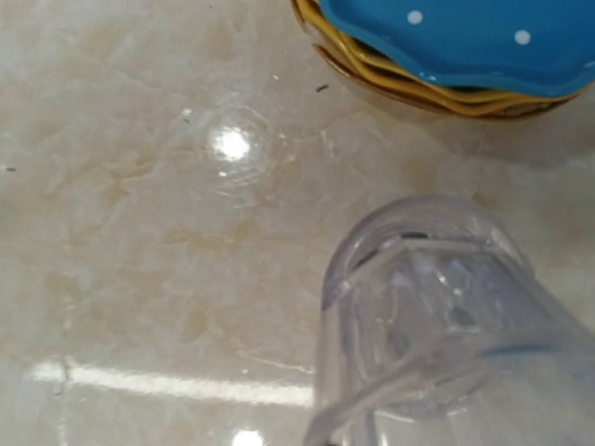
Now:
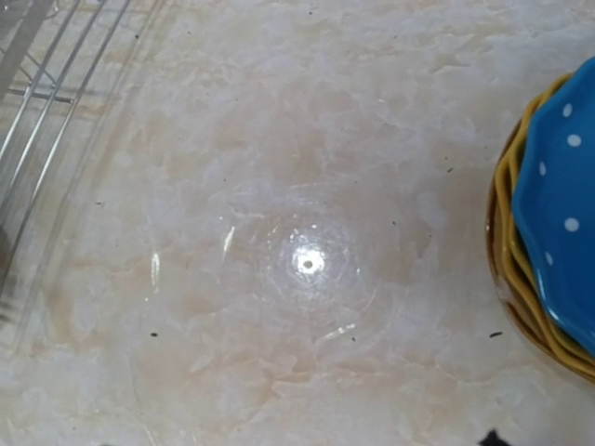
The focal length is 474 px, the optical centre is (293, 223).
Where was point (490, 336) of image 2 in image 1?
[317, 91]
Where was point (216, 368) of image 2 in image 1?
[68, 183]
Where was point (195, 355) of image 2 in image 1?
[49, 176]
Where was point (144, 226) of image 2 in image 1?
out of view
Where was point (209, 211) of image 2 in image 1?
[42, 42]
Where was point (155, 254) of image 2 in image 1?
[1, 95]
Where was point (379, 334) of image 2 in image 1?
[210, 110]
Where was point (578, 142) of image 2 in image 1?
out of view
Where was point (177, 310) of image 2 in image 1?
[26, 140]
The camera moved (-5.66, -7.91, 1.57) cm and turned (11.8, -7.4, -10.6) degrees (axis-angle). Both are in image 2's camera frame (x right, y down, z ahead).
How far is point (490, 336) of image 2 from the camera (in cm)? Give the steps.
Same point in image 1: (317, 91)
Lens distortion: too large to triangulate
Depth by eye ≈ 26.0 cm
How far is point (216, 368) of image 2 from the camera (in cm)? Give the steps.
Same point in image 1: (68, 183)
Lens distortion: too large to triangulate
Depth by eye ≈ 29.1 cm
